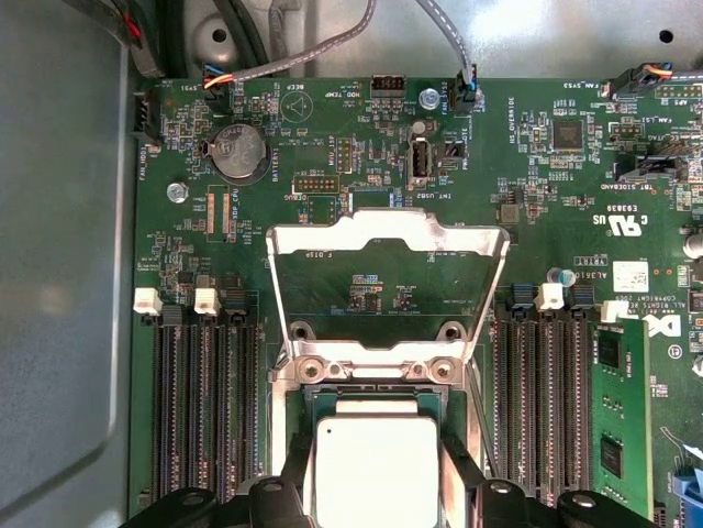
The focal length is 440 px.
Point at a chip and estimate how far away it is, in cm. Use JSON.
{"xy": [567, 131], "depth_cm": 16.2}
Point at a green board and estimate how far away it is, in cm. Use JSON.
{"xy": [591, 224], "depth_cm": 16.1}
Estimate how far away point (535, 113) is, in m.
0.163
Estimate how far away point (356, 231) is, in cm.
11.1
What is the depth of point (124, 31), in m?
0.137
